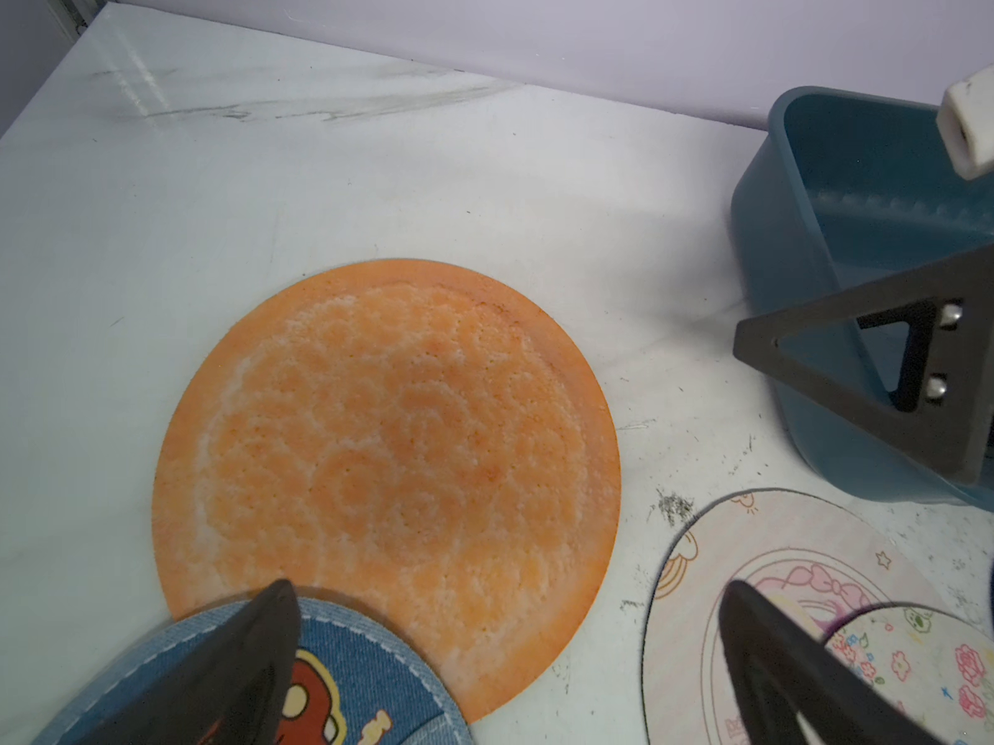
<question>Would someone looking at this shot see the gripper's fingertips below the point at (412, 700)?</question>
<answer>no</answer>
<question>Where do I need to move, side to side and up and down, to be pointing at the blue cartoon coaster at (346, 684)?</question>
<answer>left 0.066 metres, then down 0.086 metres</answer>
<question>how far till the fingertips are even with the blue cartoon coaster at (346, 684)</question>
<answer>approximately 0.029 metres</answer>
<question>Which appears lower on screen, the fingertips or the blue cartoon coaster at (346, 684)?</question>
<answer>the blue cartoon coaster at (346, 684)</answer>
